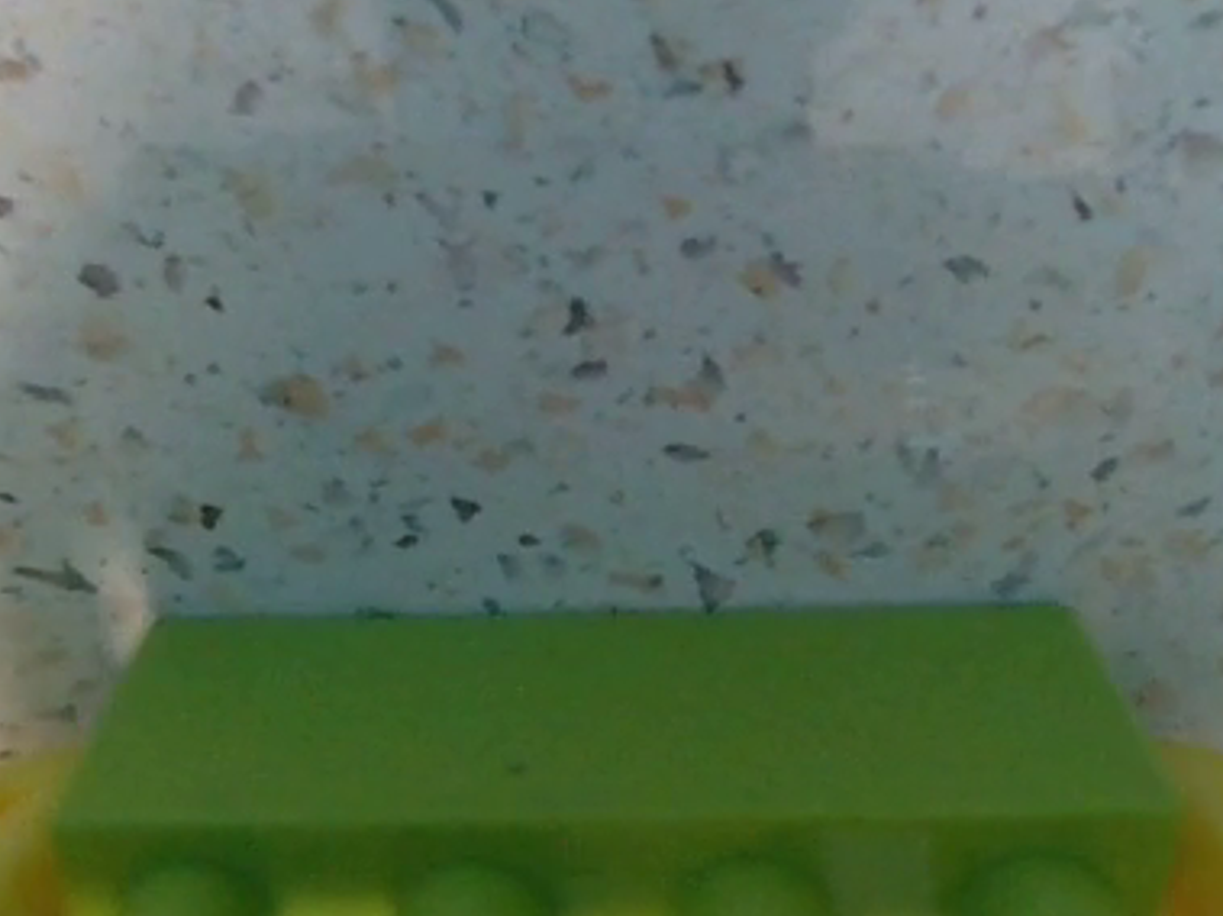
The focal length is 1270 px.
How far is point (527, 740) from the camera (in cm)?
7.5
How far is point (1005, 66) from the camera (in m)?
0.072
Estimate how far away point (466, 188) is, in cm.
7.5
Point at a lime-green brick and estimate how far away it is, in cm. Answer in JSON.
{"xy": [847, 853], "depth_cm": 7.0}
